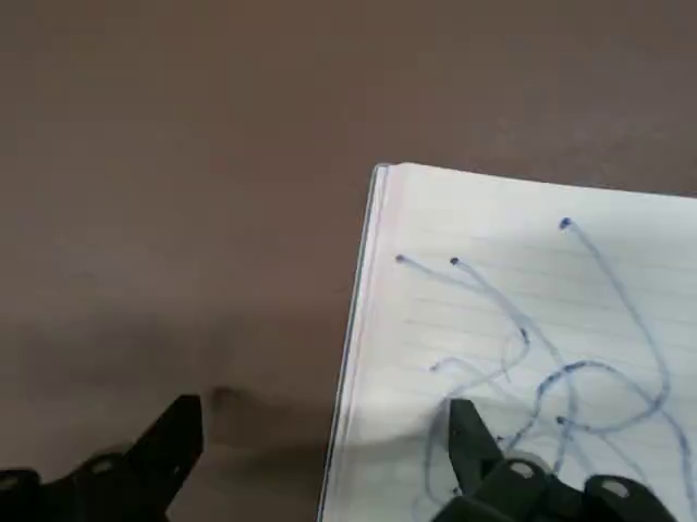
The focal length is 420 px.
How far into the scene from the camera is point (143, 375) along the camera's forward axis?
0.157 metres

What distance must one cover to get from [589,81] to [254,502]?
19.3cm

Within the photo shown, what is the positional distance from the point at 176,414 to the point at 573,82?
170 millimetres

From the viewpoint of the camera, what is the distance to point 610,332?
0.140 m

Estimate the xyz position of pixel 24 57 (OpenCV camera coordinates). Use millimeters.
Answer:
(-125, -80, 161)

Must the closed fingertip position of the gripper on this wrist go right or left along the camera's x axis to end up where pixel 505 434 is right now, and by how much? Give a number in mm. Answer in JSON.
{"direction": "right", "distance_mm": 61}

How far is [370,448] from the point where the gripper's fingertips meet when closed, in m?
0.022

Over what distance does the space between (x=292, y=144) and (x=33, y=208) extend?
0.337 feet

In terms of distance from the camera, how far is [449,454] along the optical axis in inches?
5.57

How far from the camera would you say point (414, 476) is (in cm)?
14.7

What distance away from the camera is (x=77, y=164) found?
0.159 m

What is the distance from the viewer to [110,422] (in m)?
0.158

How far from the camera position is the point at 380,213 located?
15.0 centimetres

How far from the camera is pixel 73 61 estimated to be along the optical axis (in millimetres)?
160

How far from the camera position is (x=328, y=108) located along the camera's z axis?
0.153 meters

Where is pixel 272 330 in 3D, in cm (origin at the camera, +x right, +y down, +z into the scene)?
(-2.8, 2.3, 15.4)

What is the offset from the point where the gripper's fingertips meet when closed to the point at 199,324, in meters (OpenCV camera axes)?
(-0.047, -0.029, 0.000)

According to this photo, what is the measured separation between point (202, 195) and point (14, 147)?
76mm

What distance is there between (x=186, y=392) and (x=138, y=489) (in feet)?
0.254

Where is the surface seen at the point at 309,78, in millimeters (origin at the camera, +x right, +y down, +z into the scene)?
(-15, -69, 154)

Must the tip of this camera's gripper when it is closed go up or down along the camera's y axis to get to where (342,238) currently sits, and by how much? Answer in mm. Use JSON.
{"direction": "up", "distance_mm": 61}
